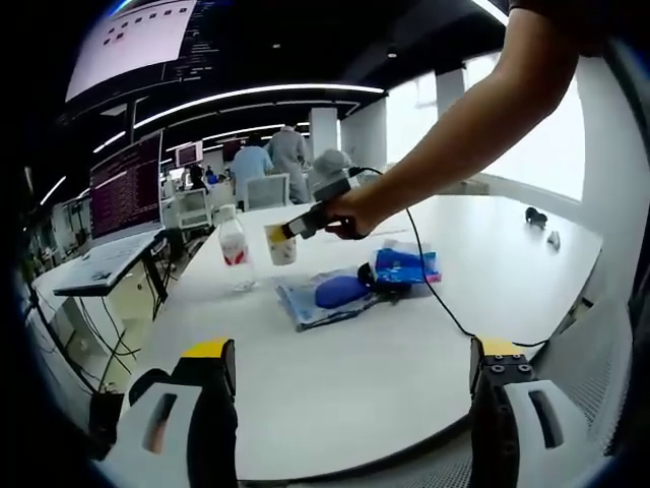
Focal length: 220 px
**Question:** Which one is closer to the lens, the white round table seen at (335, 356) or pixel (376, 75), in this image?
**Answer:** the white round table seen at (335, 356)

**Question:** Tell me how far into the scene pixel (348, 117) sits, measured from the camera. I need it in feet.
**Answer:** 18.7 feet

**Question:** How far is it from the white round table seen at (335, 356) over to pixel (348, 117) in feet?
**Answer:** 22.6 feet

